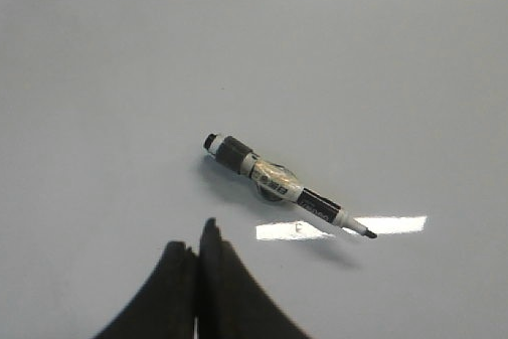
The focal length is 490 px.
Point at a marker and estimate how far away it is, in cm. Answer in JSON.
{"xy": [286, 185], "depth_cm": 35.4}
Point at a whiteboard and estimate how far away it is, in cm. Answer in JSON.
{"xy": [40, 96], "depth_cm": 40.7}
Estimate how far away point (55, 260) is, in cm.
37.6
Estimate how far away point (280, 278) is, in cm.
36.5
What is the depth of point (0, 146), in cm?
39.9
